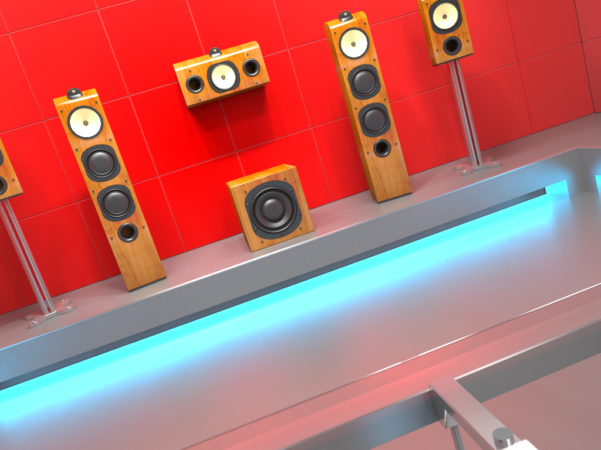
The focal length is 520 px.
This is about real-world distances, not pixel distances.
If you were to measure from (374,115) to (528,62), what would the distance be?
1438 millimetres

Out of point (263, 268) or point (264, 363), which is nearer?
point (264, 363)

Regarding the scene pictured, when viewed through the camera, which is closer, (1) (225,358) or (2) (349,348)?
(2) (349,348)

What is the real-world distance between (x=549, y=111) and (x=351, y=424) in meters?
3.84

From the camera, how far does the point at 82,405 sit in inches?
84.2

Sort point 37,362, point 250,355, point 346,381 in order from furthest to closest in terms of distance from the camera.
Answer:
1. point 37,362
2. point 250,355
3. point 346,381

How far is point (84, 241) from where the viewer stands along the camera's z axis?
3143 mm

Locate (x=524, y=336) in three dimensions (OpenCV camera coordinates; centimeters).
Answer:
(15, 7, 35)

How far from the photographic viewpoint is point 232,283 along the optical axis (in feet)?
8.39

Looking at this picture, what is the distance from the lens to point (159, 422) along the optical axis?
1.81 metres

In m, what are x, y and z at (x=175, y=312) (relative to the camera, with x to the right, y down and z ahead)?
(-0.61, 0.43, 2.52)

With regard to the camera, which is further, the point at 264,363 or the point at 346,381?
the point at 264,363

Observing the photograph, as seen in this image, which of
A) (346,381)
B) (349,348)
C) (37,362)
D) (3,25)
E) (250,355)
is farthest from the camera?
(3,25)

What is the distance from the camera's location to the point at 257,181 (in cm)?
268

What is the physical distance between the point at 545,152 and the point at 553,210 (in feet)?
1.36

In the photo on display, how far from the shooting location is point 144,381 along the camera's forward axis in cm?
218

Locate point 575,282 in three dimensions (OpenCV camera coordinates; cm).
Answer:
(100, 21, 189)

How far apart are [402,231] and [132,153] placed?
166 cm

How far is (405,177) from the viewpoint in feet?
9.56

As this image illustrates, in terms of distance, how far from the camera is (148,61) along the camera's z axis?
306 cm

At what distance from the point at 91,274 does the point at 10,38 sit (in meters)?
1.42

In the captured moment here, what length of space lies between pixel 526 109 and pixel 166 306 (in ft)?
8.94

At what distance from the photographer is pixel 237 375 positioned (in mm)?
1981
